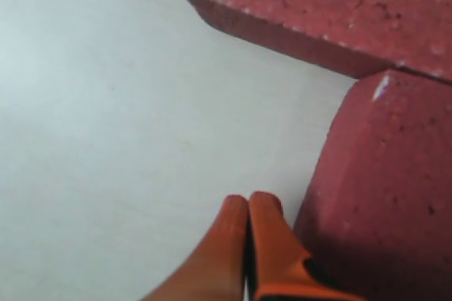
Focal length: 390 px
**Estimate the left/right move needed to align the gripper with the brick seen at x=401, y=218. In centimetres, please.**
3.9cm to the right

